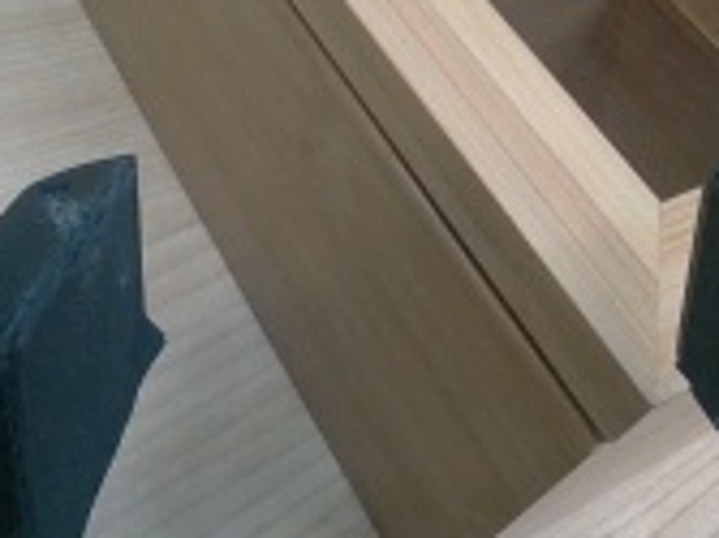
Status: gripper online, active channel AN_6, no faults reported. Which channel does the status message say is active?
The active channel is AN_6.
Can you measure pixel [570, 131] to the point at [325, 178]? A rough figure will do.
53 mm
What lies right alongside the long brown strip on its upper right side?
A pale, light-coloured wooden edge runs right next to the brown strip.
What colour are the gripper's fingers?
Dark blue, almost black
Estimate the distance between the camera and the point at [325, 178]. A rough figure will do.
160 mm
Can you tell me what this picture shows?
It is a close-up of a long brown board with a narrow groove, set among pale wooden pieces, with dark gripper fingers at the left and right edges.
